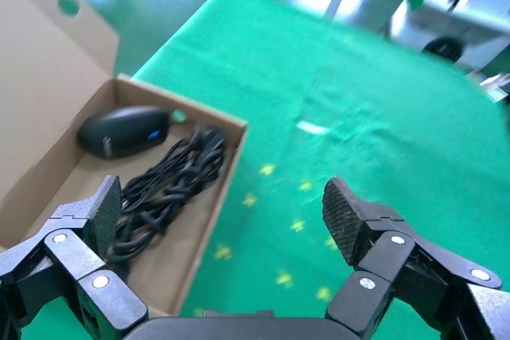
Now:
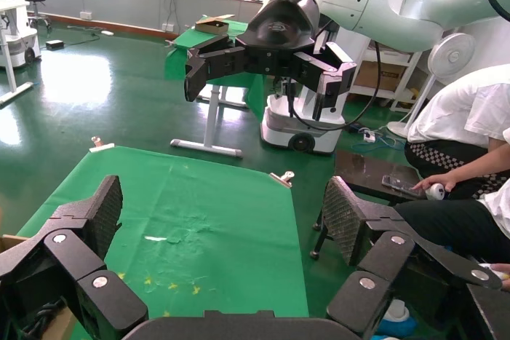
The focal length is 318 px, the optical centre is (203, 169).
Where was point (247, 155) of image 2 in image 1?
hidden
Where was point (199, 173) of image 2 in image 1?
[368, 52]
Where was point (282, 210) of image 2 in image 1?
[490, 131]
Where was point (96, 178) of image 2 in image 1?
[228, 28]
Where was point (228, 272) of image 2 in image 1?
[416, 201]
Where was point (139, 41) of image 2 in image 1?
out of view
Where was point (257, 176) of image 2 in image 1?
[449, 75]
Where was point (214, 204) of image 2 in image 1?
[391, 100]
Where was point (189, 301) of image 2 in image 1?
hidden
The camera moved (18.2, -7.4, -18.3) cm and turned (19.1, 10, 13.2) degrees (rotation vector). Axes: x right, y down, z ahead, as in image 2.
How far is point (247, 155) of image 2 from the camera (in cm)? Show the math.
Same point in image 1: hidden, so can't triangulate
Estimated depth: about 240.1 cm
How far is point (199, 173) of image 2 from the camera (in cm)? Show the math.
Same point in image 1: (368, 52)
Lens distortion: small
Without the rotation = (368, 52) rotated by (-19.1, -10, -13.2) degrees = (279, 142)
Parallax in x = 279 - 199 = 80 px
Pixels from centre = 279 - 203 = 76 px
Depth = (focal length * move right - pixels from centre * move ahead) / parallax = (318 * 18.2 - 76 * (-18.3)) / 80 = (5787.6 - (-1390.8)) / 80 = 7178.4 / 80 = 89.7 cm
